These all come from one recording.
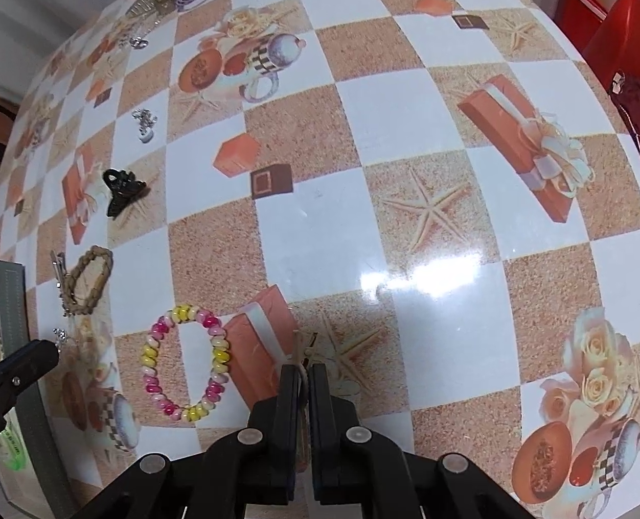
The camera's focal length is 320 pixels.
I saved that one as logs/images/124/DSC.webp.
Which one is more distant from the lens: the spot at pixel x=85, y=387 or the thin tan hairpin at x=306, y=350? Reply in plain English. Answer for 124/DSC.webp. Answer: Of the spot at pixel x=85, y=387 and the thin tan hairpin at x=306, y=350, the camera is farther from the spot at pixel x=85, y=387.
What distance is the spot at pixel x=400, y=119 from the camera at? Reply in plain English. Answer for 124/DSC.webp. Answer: Along the camera's viewing axis, the spot at pixel x=400, y=119 is 17.1 cm out.
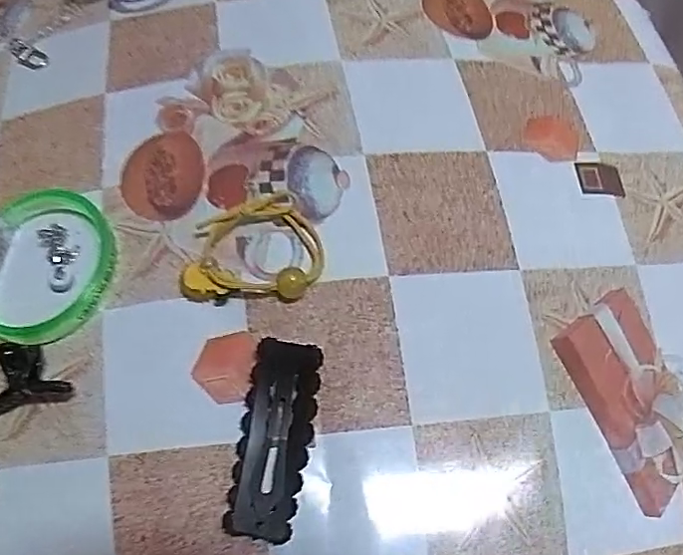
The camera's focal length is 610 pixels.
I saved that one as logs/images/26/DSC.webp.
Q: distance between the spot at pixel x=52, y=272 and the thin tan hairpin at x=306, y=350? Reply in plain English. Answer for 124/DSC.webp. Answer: Between the spot at pixel x=52, y=272 and the thin tan hairpin at x=306, y=350, the distance is 25.3 cm.
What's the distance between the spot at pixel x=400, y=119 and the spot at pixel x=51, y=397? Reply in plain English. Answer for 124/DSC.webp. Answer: The distance of the spot at pixel x=400, y=119 from the spot at pixel x=51, y=397 is about 36.9 cm.
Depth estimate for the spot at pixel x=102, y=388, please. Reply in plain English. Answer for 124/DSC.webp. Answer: The spot at pixel x=102, y=388 sits 18.3 cm from the camera.
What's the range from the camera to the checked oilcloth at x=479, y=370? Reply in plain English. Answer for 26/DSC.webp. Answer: The checked oilcloth at x=479, y=370 has a depth from the camera of 25.8 cm.
